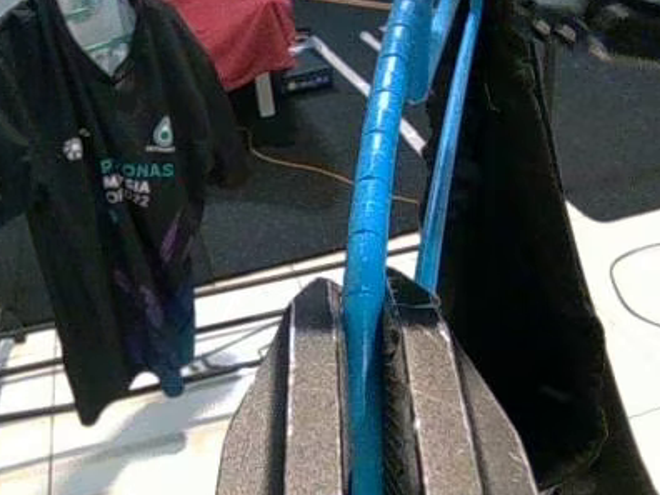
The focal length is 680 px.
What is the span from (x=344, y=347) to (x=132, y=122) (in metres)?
0.85

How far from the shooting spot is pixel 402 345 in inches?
3.28

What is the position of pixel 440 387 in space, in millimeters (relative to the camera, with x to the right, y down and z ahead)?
(12, 16, 78)

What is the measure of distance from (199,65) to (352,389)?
0.87 meters

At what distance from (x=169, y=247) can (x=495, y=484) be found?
0.94m

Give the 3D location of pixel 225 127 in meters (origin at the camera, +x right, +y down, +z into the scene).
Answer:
(-0.146, -0.167, 0.932)

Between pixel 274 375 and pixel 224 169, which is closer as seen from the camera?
pixel 274 375

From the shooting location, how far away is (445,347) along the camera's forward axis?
0.273ft

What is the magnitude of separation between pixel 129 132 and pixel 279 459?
867 millimetres

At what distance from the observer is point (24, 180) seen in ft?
2.68

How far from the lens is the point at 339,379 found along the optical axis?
79 millimetres

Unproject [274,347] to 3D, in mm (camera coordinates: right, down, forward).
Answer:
(-7, 12, 84)

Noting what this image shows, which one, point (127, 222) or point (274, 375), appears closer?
point (274, 375)

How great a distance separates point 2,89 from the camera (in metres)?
0.78

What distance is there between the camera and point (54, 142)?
0.85 m

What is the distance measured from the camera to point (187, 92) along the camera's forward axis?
2.886 feet

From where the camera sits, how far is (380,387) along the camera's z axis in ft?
0.28

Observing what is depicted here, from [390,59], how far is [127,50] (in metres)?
0.83

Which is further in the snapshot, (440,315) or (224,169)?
(224,169)

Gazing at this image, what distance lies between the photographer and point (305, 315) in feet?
0.29
